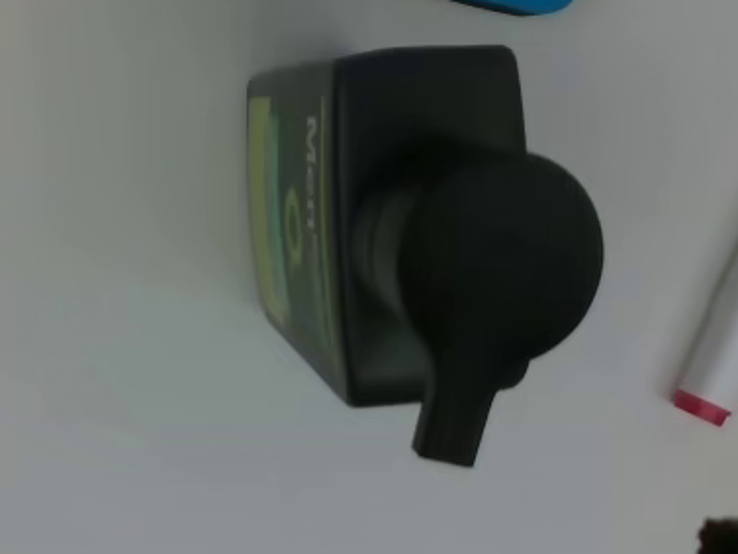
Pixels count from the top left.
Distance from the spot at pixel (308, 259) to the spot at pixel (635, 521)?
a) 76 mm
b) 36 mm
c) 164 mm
c) 164 mm

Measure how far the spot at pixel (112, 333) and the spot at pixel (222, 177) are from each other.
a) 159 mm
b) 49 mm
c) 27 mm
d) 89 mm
b) 49 mm

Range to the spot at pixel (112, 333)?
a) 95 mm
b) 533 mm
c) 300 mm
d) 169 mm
c) 300 mm

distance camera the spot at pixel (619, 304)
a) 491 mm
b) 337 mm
b) 337 mm

